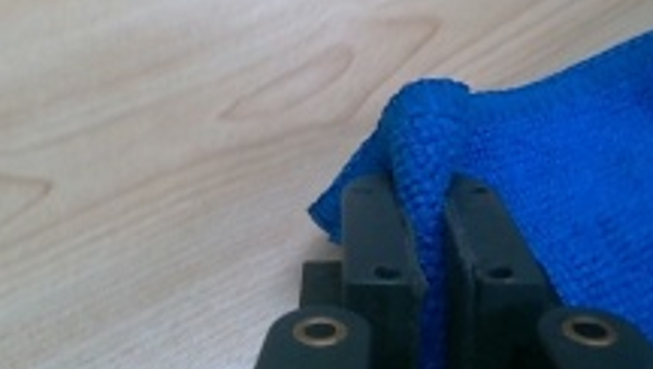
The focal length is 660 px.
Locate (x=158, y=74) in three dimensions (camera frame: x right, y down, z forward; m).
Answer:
(-0.038, -0.025, 0.149)

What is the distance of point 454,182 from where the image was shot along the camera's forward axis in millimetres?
103

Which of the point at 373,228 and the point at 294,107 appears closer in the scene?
the point at 373,228

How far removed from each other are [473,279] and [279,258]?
6.0 centimetres

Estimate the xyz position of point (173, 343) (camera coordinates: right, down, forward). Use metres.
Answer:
(-0.028, 0.029, 0.119)

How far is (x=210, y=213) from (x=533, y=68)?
0.289 feet

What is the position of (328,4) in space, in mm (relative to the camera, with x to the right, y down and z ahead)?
(0, -45, 166)

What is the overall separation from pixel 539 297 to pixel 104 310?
8.1cm

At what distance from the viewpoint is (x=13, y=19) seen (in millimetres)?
153

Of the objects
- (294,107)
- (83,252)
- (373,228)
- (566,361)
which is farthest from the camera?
(294,107)

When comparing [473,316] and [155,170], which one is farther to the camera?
[155,170]

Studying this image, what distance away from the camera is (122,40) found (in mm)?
153

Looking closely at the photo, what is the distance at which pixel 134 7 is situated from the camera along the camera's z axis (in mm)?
158

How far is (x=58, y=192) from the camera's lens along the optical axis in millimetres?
132

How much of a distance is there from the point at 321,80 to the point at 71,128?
56 millimetres

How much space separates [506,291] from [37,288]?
0.088 meters

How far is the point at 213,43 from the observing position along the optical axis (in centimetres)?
15.5

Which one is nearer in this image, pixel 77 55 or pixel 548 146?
pixel 548 146

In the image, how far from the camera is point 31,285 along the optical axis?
122 mm

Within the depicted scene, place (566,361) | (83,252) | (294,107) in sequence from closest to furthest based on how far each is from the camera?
(566,361) → (83,252) → (294,107)

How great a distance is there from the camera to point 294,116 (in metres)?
0.148

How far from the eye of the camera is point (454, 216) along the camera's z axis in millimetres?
92

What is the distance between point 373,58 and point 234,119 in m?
0.038
